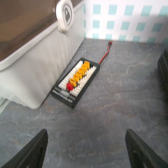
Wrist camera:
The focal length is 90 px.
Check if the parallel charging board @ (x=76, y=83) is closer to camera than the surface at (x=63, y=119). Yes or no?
no

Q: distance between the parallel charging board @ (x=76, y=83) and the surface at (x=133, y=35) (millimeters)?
337 mm

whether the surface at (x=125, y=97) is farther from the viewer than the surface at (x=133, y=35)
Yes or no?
no

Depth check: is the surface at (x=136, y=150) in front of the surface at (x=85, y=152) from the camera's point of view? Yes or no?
yes

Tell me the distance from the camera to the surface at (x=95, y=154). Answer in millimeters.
165 mm

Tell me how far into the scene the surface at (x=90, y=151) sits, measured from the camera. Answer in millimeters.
167 mm

